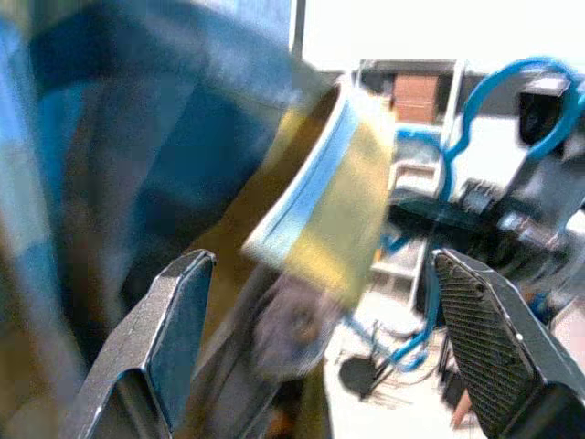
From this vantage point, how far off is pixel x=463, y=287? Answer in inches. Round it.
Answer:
4 in, roughly.
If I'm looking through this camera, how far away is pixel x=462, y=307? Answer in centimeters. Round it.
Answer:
Close to 9 cm.
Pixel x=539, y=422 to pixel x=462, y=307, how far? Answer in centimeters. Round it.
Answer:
Roughly 3 cm in a straight line.
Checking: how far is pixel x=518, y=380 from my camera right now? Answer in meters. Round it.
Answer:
Maybe 0.07 m.
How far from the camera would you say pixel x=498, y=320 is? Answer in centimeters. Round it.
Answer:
Depth: 8 cm.
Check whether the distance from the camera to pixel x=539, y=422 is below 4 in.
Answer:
yes
